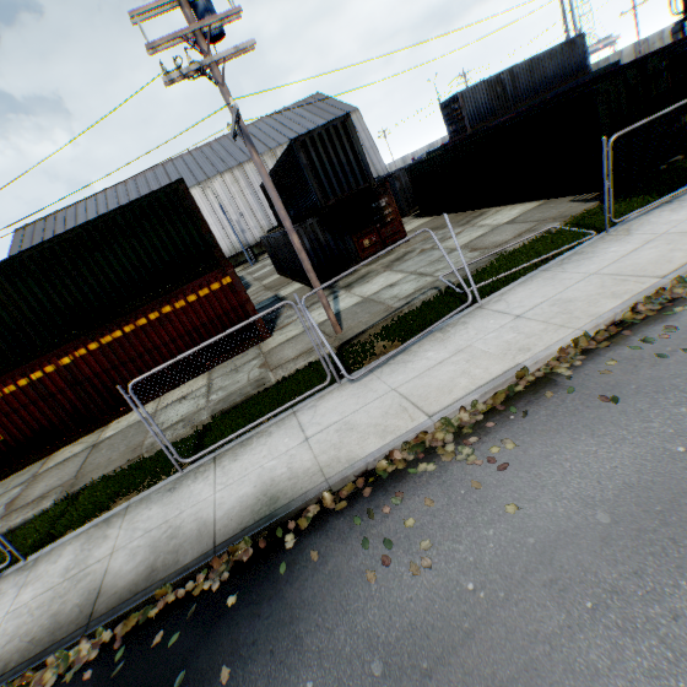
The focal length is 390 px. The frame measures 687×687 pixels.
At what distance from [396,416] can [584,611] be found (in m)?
3.62

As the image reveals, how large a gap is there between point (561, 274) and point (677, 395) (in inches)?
179

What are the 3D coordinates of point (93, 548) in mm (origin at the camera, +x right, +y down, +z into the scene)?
(-4485, 3690, 6828)

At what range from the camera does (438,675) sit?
332 cm

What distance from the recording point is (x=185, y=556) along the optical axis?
565 cm

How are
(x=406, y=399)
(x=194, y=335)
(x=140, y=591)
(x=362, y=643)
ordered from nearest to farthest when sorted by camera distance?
(x=362, y=643)
(x=140, y=591)
(x=406, y=399)
(x=194, y=335)

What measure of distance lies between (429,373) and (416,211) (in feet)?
74.6

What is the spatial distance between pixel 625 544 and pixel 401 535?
7.23 ft

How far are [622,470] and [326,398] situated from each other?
5.19 metres

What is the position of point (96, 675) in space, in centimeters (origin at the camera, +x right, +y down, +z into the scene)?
(-306, 411, 468)

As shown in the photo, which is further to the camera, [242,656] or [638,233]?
[638,233]

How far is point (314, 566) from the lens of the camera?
190 inches

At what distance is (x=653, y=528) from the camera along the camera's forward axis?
3.69 meters

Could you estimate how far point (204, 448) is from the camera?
28.7 feet

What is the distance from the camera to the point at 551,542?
3.93m

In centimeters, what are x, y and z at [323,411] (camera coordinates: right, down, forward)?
(-41, 137, 781)

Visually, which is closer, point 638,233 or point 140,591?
point 140,591

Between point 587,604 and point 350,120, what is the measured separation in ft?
55.3

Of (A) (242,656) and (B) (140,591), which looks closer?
(A) (242,656)

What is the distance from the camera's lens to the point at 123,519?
7.31 metres

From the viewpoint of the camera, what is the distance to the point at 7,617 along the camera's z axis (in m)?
6.09

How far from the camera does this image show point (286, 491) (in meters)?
6.04

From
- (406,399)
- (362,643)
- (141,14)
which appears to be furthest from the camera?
(141,14)
